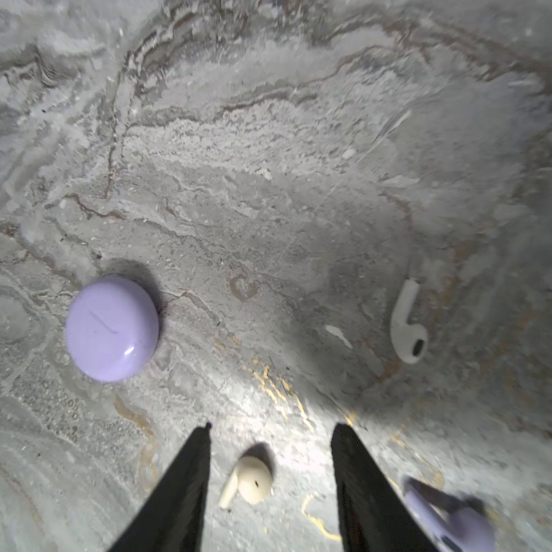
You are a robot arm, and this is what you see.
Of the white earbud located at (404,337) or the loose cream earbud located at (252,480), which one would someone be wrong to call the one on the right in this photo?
the loose cream earbud

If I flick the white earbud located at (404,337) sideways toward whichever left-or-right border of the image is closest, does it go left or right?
right

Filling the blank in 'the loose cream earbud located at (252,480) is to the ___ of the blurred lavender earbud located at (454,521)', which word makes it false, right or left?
right

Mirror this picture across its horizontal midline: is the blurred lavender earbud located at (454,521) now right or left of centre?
right

